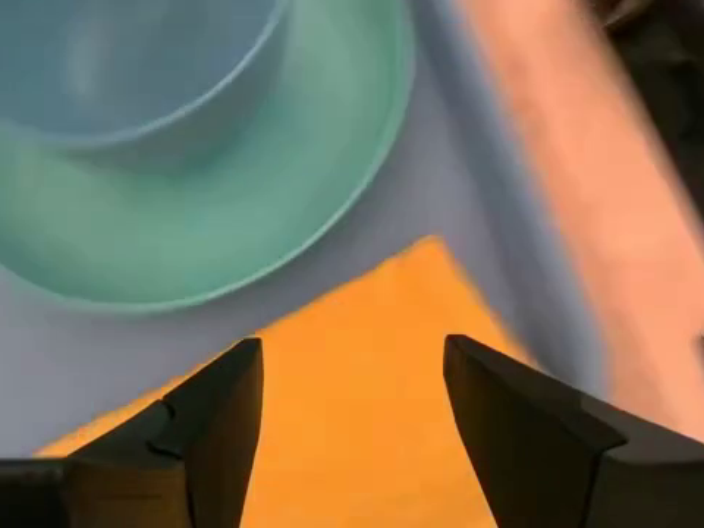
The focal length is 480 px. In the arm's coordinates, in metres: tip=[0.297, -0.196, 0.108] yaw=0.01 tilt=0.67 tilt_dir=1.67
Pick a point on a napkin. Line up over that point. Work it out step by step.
Napkin: pixel (346, 426)
Going straight down, the gripper lands at: (346, 388)
Gap right in the picture: about 0.000 m
Gap up in the picture: about -0.016 m
Picture right, in the arm's axes = (cos(yaw), sin(yaw)) = (cos(0.01), sin(0.01)) = (1.000, 0.010)
Picture up, in the arm's axes = (-sin(yaw), cos(yaw)) = (-0.010, 1.000)
Move = gap right * picture right + gap up * picture up = 0.000 * (1.000, 0.010) + (-0.016) * (-0.010, 1.000) = (0.000, -0.016) m
New position = tip + move = (0.297, -0.196) + (0.000, -0.016) = (0.297, -0.212) m
Length of the move = sqrt(0.000^2 + (-0.016)^2) = 0.016 m
Lined up already (within 0.02 m)? 0.016 < 0.02, so yes
